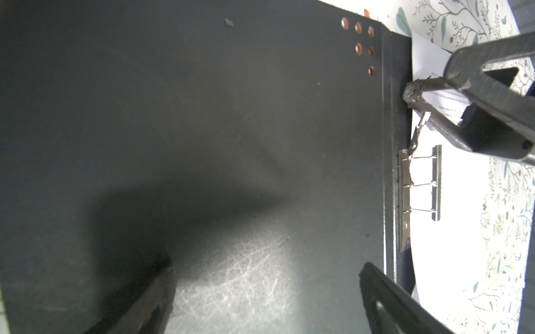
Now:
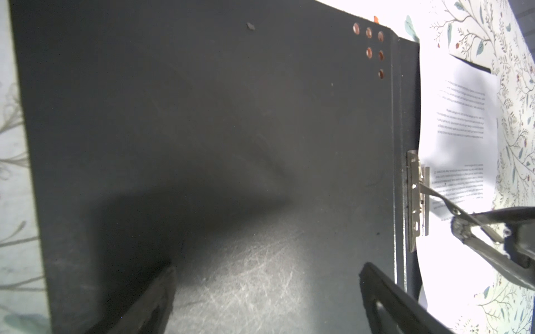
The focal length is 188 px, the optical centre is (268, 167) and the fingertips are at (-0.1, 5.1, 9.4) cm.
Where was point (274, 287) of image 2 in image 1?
[258, 295]
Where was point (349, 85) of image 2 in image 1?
[337, 83]
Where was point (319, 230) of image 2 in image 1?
[305, 235]
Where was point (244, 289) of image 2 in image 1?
[226, 299]
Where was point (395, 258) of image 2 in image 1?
[385, 259]
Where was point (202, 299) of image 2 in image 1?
[181, 312]
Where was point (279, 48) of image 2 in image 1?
[261, 45]
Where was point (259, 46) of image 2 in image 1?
[238, 43]
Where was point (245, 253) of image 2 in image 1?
[227, 262]
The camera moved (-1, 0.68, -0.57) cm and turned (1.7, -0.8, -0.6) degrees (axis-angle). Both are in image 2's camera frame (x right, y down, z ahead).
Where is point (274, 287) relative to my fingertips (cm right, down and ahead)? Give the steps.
In image 1: (258, 295)
Lens distortion: small
With the camera's turn undone = (258, 295) rotated by (-1.7, 0.8, 0.6) degrees = (259, 303)
Shift in y = 303 − 287 = 16 px
Pixels from centre = 303 − 167 = 136 px
Depth = (focal length × move down − pixels from centre × move ahead) ÷ shift = (188 × 0.68 − 136 × (-0.57)) ÷ 16 = (127.84 − (-77.52)) ÷ 16 = 205.36 ÷ 16 = 12.8 cm
Right of the camera ≈ 0.4 cm
Down from the camera ≈ 7.6 cm
Offset = (right, down, depth) − fingertips = (0.4, 7.6, 12.8) − (-0.1, 5.1, 9.4) = (0.5, 2.5, 3.4) cm
Would closing now pinch that exact spot? no
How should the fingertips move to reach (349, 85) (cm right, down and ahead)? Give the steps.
In image 1: (337, 83)
Lens distortion: small
With the camera's turn undone = (337, 83) rotated by (-1.7, 0.8, 0.6) degrees = (340, 90)
Shift in x = 340 − 349 = -9 px, too small to triangulate
Depth ≈ 15.9 cm
Right of the camera ≈ 6.9 cm
Down from the camera ≈ -6.5 cm
Offset = (right, down, depth) − fingertips = (6.9, -6.5, 15.9) − (-0.1, 5.1, 9.4) = (7.0, -11.6, 6.5) cm
Would closing now pinch that exact spot? no
